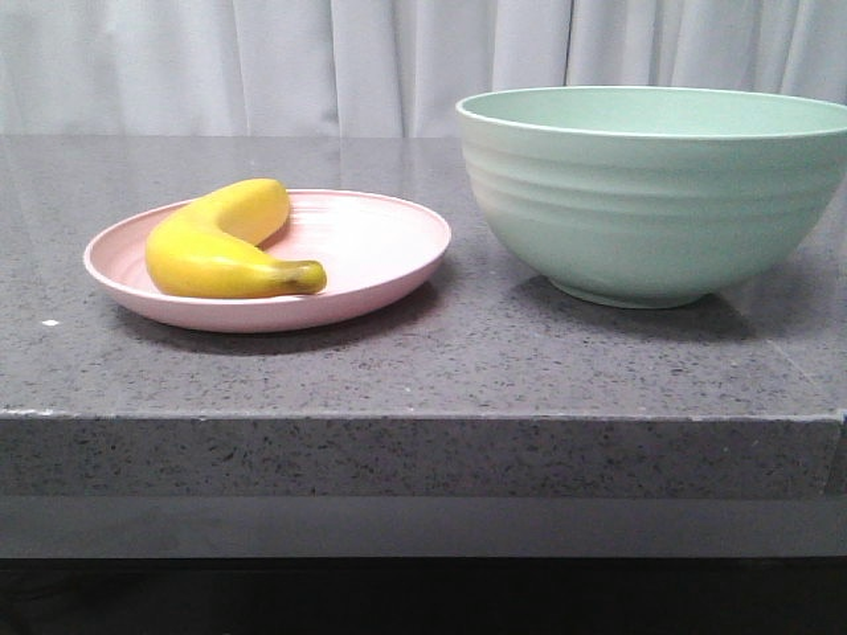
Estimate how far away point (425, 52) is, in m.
0.795
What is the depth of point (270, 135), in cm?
83.7
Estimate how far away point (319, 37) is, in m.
0.799
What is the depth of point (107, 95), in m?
0.824
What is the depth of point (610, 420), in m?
0.251
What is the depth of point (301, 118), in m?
0.828
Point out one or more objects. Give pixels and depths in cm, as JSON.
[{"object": "yellow banana", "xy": [211, 248], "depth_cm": 28.5}, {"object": "green ribbed bowl", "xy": [620, 197], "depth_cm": 27.0}, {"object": "pink plate", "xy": [375, 245], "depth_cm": 42.9}, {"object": "white curtain", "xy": [69, 68], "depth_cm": 80.5}]
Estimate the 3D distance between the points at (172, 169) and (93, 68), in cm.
14.8
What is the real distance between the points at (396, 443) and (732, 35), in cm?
76.7
